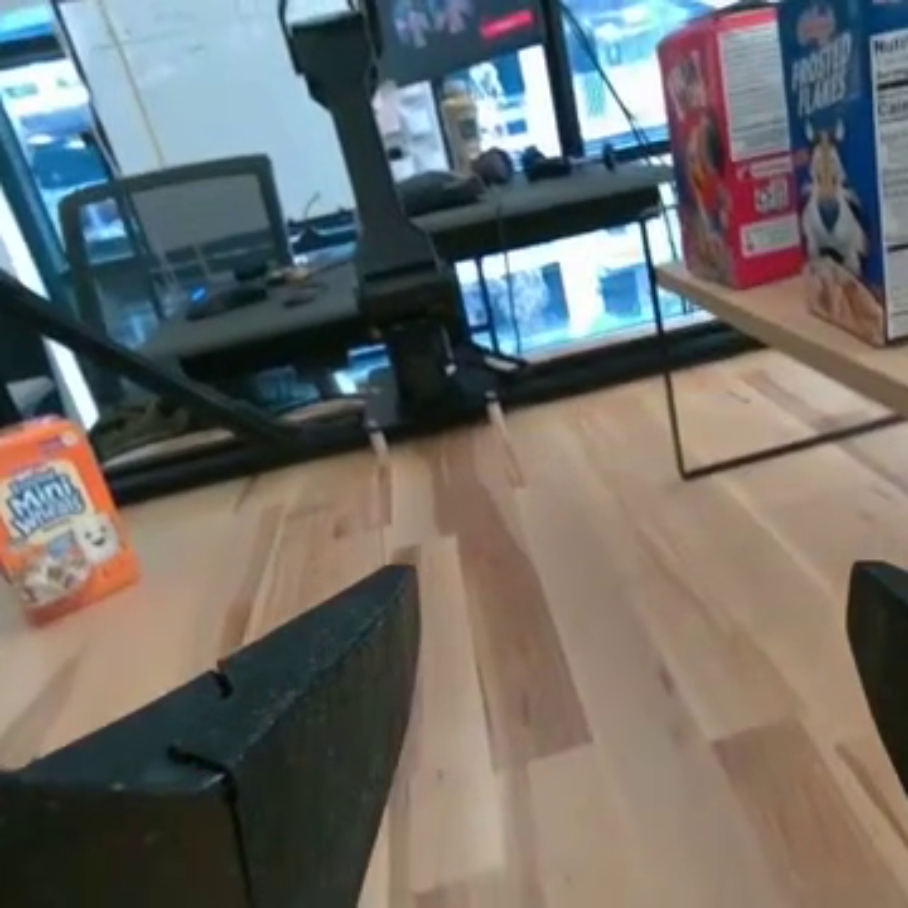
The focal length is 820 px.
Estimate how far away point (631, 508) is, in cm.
53.9
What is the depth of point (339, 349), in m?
1.098
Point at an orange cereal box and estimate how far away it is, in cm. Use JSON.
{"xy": [26, 475], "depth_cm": 52.3}
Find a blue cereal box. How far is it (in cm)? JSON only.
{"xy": [884, 59], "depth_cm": 25.0}
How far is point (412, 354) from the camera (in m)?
0.740
